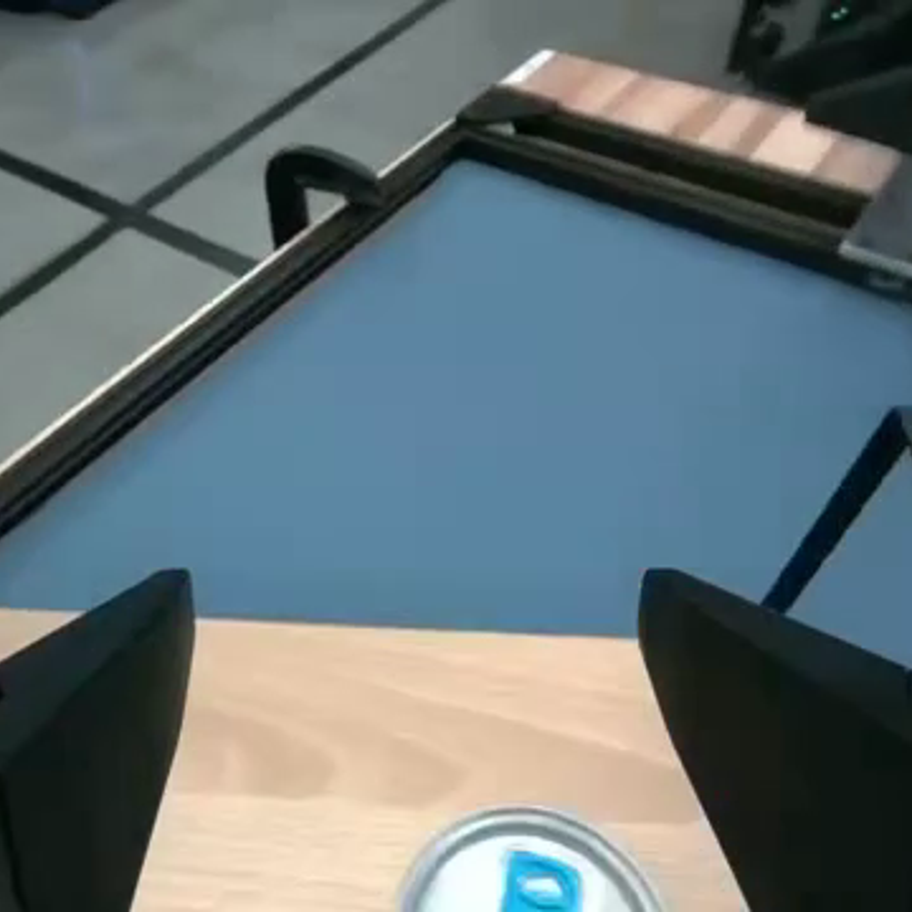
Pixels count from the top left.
(1) Work out how far the gripper fingertips are from the can at column 520, row 870. Measure in cm. Roughly is fine. Say it as you would aloud.
Solution: nine centimetres
